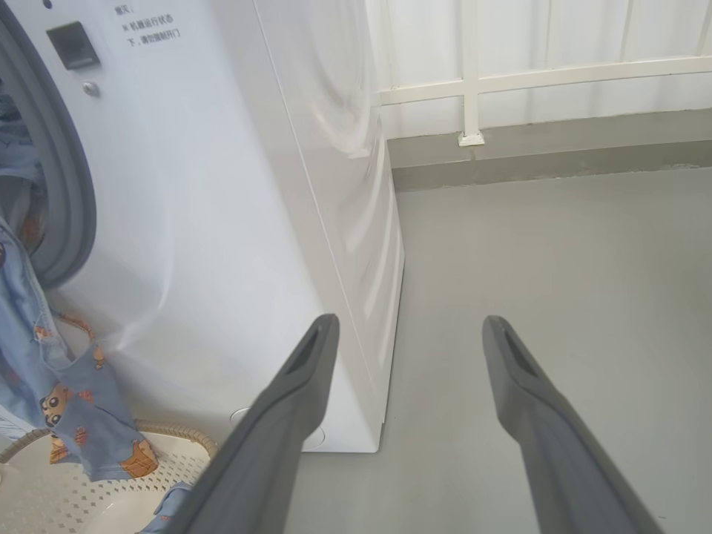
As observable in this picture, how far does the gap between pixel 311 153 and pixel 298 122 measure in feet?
0.083

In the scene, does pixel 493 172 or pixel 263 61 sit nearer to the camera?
pixel 263 61

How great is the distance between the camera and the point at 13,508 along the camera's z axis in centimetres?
42.3

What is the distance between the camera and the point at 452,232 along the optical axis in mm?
835

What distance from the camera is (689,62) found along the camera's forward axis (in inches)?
33.06

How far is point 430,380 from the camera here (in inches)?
20.32

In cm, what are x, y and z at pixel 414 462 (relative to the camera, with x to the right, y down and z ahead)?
(7.0, 23.6, 42.0)

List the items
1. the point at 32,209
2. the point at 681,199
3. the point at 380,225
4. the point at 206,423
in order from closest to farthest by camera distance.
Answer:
the point at 32,209 → the point at 206,423 → the point at 380,225 → the point at 681,199

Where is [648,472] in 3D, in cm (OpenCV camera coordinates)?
(30.8, 21.6, 33.2)

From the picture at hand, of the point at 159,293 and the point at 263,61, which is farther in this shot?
the point at 159,293

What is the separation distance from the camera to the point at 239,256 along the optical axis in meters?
0.273

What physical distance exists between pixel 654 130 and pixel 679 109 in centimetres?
19.0

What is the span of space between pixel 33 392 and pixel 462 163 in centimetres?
92.9

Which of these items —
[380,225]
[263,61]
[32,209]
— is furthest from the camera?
[380,225]

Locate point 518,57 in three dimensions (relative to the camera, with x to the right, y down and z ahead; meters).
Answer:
(0.421, -0.543, 0.944)

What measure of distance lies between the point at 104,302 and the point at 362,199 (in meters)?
0.279

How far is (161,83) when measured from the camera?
0.210m

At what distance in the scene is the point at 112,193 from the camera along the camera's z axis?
0.287m

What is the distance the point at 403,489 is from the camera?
1.302 ft

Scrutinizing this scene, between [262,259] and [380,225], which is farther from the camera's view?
[380,225]

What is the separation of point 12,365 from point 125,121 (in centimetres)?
26.3

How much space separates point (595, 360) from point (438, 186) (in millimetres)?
666

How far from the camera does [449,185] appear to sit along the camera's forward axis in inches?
39.75
